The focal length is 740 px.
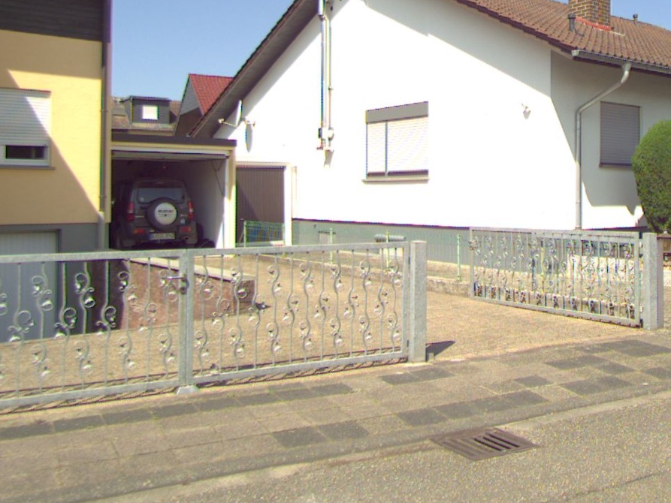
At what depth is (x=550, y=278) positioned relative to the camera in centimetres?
1077

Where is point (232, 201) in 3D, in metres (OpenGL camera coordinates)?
(-2.66, 1.31, -20.22)

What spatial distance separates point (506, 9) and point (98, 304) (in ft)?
28.8

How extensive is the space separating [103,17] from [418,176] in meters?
7.01

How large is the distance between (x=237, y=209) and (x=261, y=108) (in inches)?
150

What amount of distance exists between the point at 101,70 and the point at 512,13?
7.64 m

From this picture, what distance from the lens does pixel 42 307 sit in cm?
1446

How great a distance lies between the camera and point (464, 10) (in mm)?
14812

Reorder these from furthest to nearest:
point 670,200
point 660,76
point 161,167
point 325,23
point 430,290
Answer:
point 325,23 → point 161,167 → point 660,76 → point 670,200 → point 430,290

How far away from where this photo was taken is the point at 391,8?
16.9 m

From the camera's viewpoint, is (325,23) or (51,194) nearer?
(51,194)

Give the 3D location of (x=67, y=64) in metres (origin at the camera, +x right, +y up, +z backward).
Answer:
(-4.76, 3.27, -13.90)

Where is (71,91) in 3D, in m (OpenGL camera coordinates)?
(-4.72, 2.82, -14.01)

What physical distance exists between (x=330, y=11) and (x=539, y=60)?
755 centimetres

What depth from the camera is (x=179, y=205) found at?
665 inches

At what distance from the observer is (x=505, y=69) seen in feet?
45.5

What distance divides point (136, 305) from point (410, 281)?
6.59 m

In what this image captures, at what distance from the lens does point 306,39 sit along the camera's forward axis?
20132 mm

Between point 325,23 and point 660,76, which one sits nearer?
point 660,76

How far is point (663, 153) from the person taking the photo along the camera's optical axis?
1242cm

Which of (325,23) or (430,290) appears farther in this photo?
(325,23)

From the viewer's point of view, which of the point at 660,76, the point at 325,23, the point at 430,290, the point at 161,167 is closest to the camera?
the point at 430,290

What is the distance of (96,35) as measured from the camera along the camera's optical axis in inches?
553
